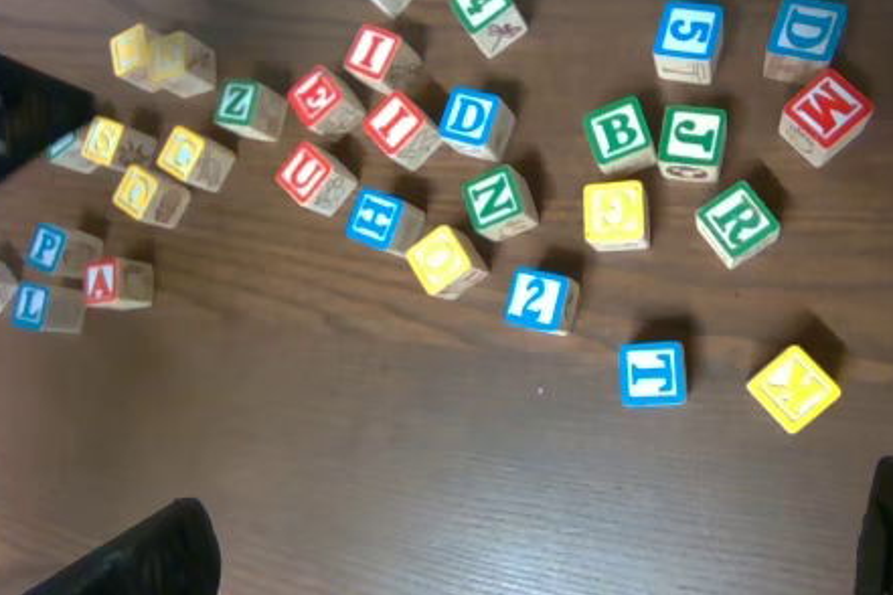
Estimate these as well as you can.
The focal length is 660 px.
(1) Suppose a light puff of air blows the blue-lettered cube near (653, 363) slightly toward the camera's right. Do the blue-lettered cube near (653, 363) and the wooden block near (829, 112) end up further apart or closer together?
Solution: closer together
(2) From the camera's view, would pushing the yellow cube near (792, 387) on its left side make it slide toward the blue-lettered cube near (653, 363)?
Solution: no
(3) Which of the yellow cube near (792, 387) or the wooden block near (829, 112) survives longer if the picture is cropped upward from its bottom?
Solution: the wooden block
